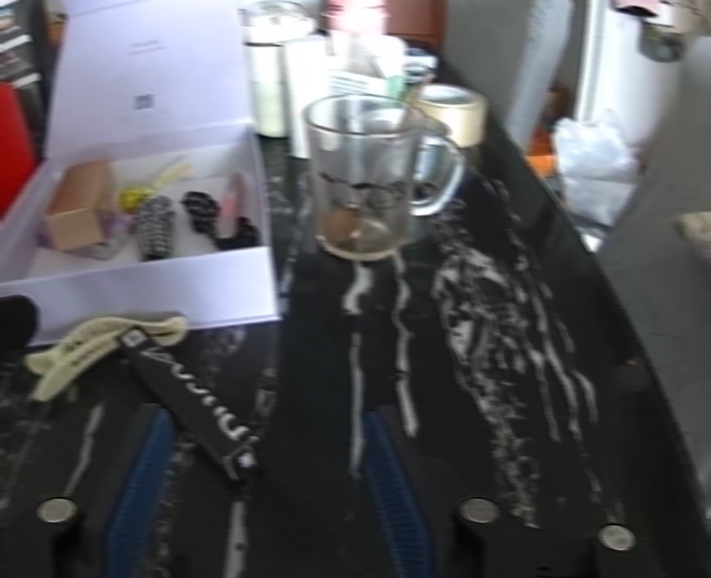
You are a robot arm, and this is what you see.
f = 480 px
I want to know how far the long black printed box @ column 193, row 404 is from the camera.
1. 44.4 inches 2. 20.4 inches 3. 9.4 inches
3
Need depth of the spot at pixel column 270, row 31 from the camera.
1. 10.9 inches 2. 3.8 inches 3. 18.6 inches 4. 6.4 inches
3
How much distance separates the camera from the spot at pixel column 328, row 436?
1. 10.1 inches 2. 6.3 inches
1
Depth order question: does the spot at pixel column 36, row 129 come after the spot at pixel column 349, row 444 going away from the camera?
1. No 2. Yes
2
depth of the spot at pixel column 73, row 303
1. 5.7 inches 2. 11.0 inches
2
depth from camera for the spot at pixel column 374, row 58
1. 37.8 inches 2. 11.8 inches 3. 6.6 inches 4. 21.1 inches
4
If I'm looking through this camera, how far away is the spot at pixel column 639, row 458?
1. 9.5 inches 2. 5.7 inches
1
